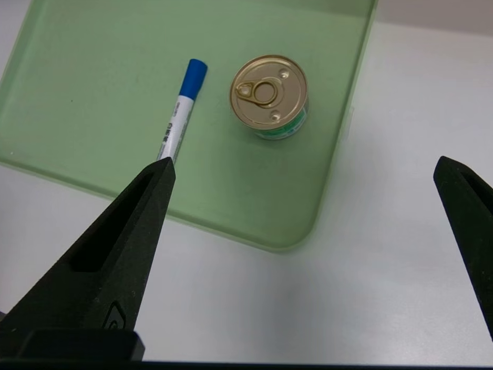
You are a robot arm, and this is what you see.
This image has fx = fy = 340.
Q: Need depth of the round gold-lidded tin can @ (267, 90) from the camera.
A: That's 0.284 metres.
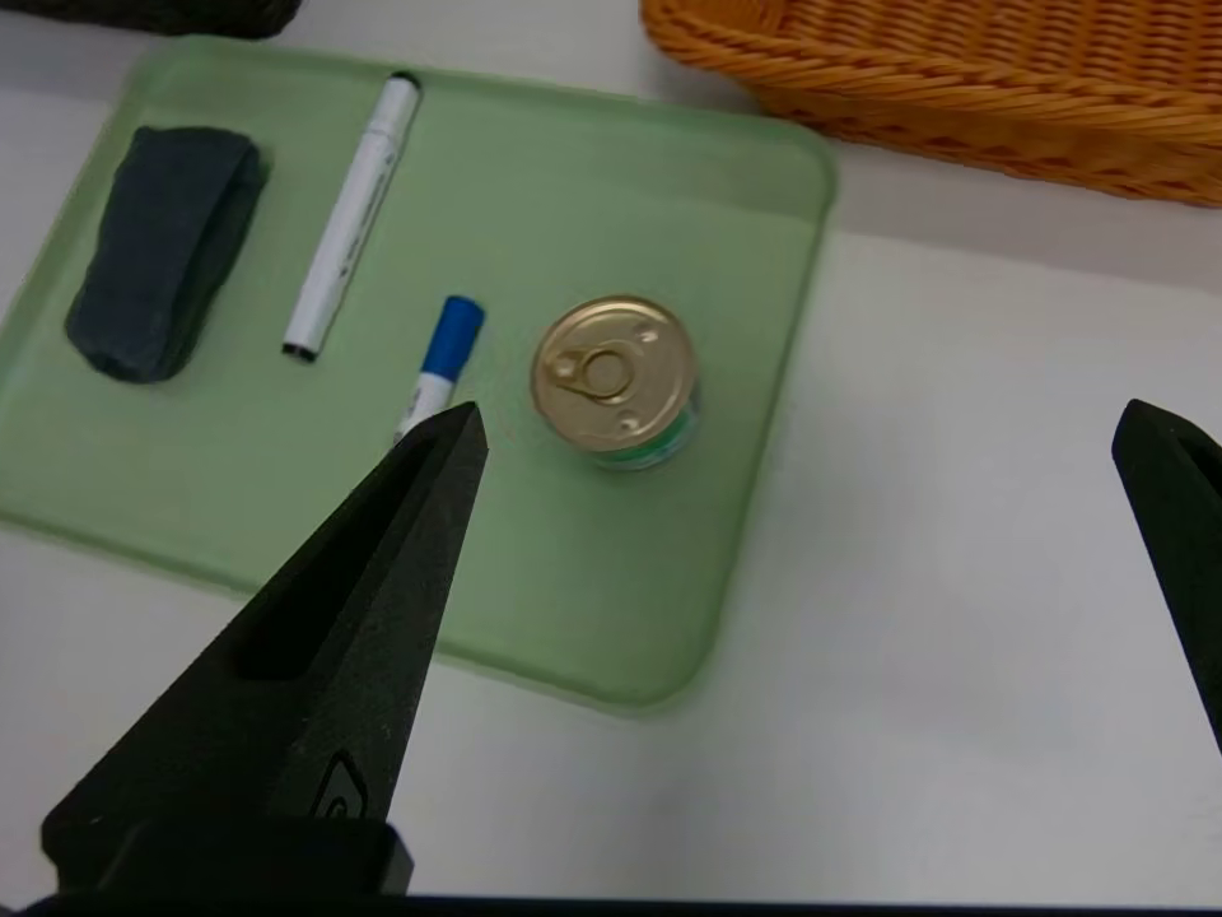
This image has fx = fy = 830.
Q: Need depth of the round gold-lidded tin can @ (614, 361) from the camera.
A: That's 0.328 metres.
